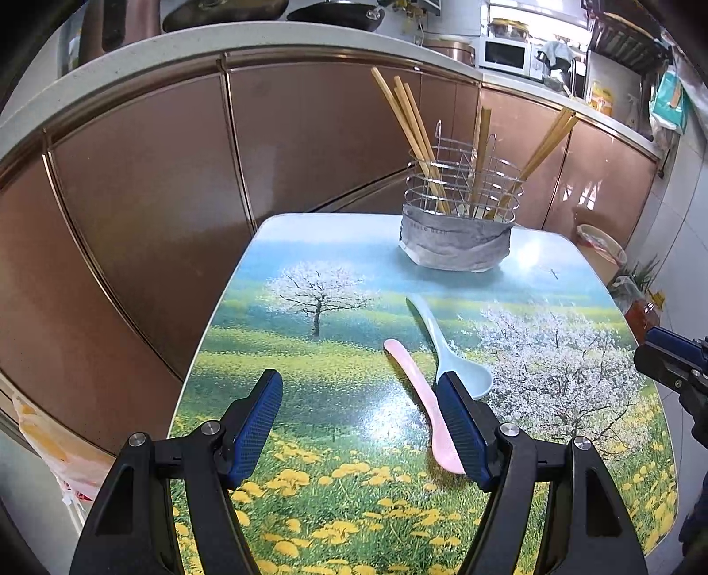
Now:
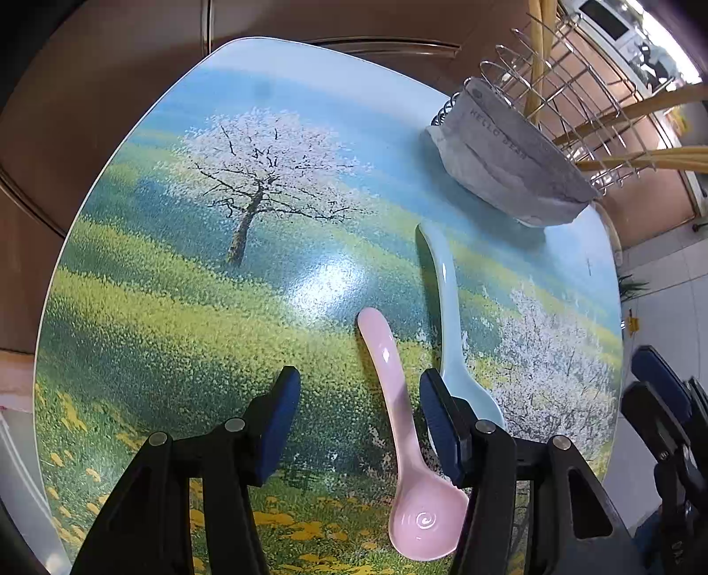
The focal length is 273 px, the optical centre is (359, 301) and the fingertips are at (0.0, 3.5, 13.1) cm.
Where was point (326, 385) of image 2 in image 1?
[375, 379]
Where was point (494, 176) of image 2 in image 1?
[438, 253]
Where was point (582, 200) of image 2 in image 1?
[498, 234]
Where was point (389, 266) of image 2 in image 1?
[396, 319]
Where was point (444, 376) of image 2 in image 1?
[441, 360]
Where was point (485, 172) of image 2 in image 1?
[433, 253]
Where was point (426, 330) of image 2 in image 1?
[426, 344]
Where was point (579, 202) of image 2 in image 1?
[497, 236]
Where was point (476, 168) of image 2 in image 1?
[427, 253]
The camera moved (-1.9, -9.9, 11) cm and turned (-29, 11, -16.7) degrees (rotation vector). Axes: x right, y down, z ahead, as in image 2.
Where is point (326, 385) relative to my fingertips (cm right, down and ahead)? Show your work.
Same point in image 1: (375, 379)
Lens distortion: small
With the camera's turn undone = (375, 379) rotated by (29, -11, 16.7) degrees = (319, 233)
Disparity in y = 233 − 385 = -152 px
Pixels from centre = 233 − 301 = -68 px
Depth = (focal length × move down − pixels from centre × move ahead) ÷ disparity = (273 × (-9.9) − (-68) × 11) ÷ (-152) = (-2702.7 − (-748)) ÷ (-152) = -1954.7 ÷ (-152) = 12.9 cm
Right of the camera ≈ -1.6 cm
Down from the camera ≈ 4.1 cm
Offset = (right, down, depth) − fingertips = (-1.6, 4.1, 12.9) − (0.0, 3.5, 13.1) = (-1.6, 0.6, -0.2) cm
Between the fingers? yes
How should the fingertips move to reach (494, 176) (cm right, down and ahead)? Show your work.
Same point in image 1: (438, 253)
Lens distortion: too large to triangulate
Depth by eye ≈ 15.7 cm
Right of the camera ≈ 9.3 cm
Down from the camera ≈ -8.6 cm
Offset = (right, down, depth) − fingertips = (9.3, -8.6, 15.7) − (0.0, 3.5, 13.1) = (9.3, -12.1, 2.6) cm
Between the fingers? no
